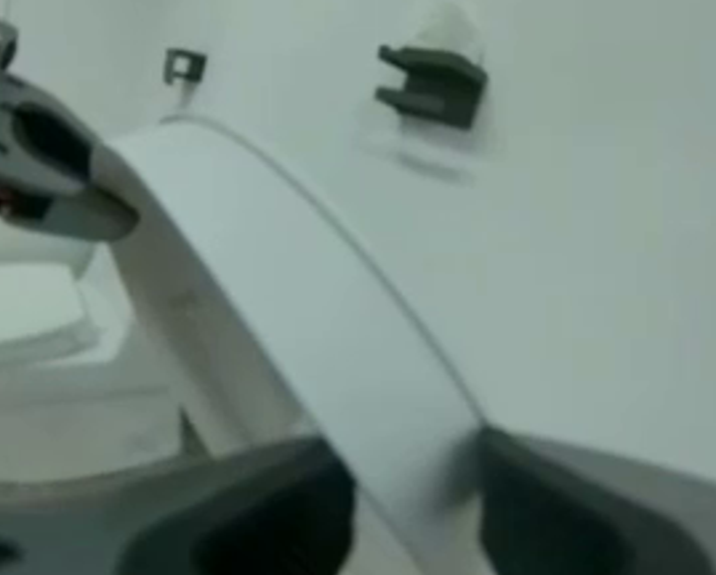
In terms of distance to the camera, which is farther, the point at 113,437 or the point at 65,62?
the point at 65,62

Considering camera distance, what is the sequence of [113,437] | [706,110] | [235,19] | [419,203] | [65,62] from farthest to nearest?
1. [65,62]
2. [235,19]
3. [113,437]
4. [419,203]
5. [706,110]

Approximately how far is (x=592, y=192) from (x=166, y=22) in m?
2.050

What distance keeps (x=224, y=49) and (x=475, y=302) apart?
3.832 feet

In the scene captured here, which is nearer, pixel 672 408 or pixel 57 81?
pixel 672 408

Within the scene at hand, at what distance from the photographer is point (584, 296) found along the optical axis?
489 mm

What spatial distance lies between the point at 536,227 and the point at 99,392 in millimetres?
938

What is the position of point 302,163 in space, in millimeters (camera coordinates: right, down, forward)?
(-133, -283, 895)

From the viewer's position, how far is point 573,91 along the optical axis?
46.5 centimetres

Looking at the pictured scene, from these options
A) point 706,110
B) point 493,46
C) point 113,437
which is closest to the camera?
point 706,110

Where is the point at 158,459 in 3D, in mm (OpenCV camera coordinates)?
(-576, 497, 1084)

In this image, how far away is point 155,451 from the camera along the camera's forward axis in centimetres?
106.9

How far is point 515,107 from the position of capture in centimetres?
53.1

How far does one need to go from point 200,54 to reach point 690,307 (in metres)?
1.563

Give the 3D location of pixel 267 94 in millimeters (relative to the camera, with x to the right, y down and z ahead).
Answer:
(-252, -507, 988)

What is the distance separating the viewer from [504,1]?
516mm

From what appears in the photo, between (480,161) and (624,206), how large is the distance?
0.230 m

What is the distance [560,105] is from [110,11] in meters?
2.439

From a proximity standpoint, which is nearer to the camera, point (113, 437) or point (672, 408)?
point (672, 408)

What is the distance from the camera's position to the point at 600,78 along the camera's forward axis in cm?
43.6

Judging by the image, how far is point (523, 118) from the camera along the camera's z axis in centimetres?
52.4

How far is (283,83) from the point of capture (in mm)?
937

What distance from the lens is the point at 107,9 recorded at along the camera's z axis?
173.8cm
